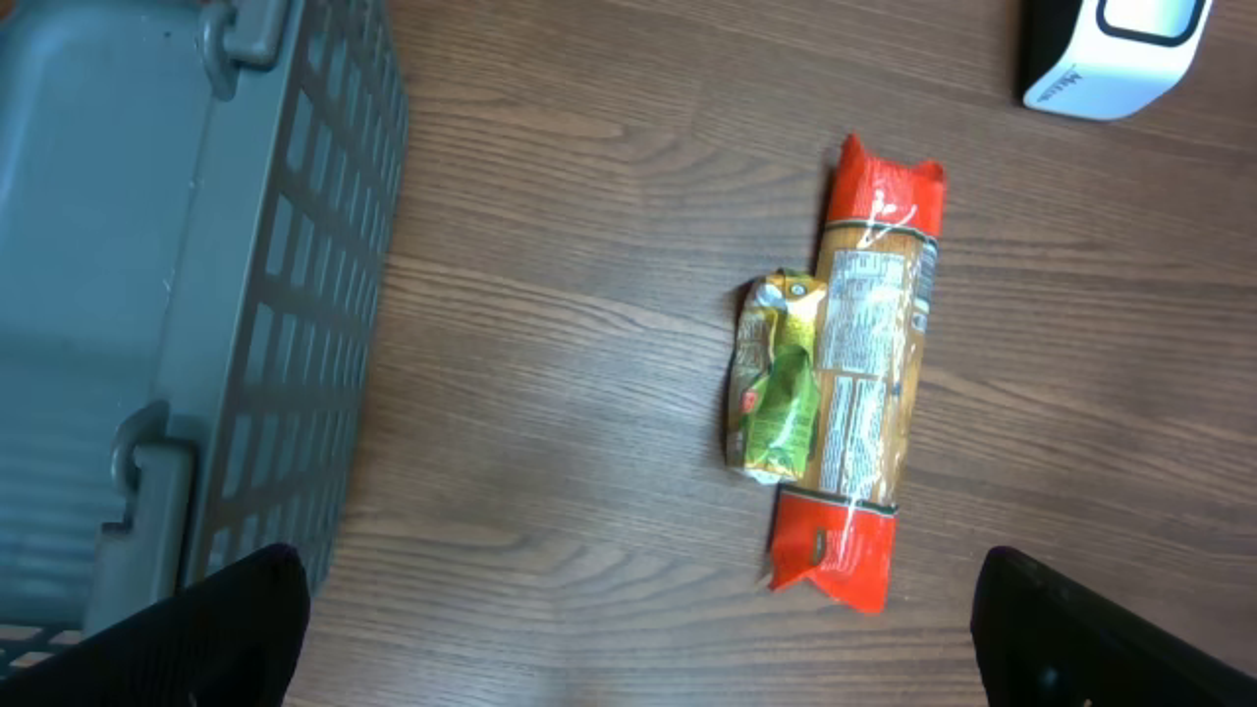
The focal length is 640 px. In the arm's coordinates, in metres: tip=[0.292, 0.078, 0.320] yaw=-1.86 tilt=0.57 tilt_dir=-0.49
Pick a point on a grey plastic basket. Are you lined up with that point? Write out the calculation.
Grey plastic basket: at (246, 291)
Going straight down, the gripper lands at: (567, 455)
Offset right in the picture ≈ -0.100 m
Offset up in the picture ≈ 0.060 m
Picture right, in the arm's axes = (cos(yaw), sin(yaw)) = (cos(-1.86), sin(-1.86)) = (-0.285, -0.958)
Picture up, in the arm's axes = (-sin(yaw), cos(yaw)) = (0.958, -0.285)
Move = offset right · picture right + offset up · picture up = -0.100 · (-0.285, -0.958) + 0.060 · (0.958, -0.285) = (0.086, 0.079) m
Goal = tip + move = (0.292, 0.078) + (0.086, 0.079) = (0.378, 0.157) m
Length of the move = √(0.086² + 0.079²) = 0.117 m
Lined up (within 0.02 m)? 0.117 ≥ 0.02, so no
